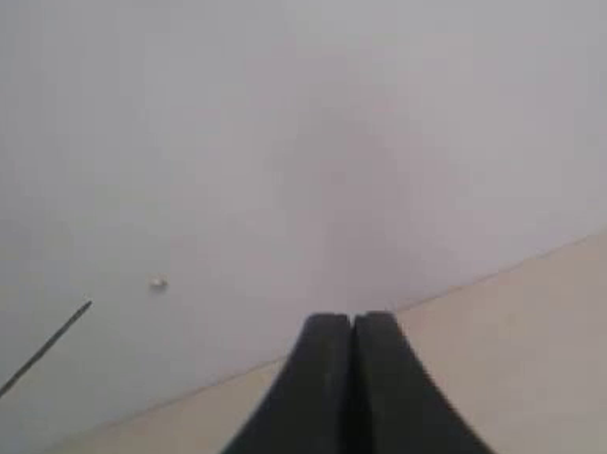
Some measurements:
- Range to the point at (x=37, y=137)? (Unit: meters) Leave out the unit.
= 0.716
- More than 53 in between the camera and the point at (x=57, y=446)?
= no
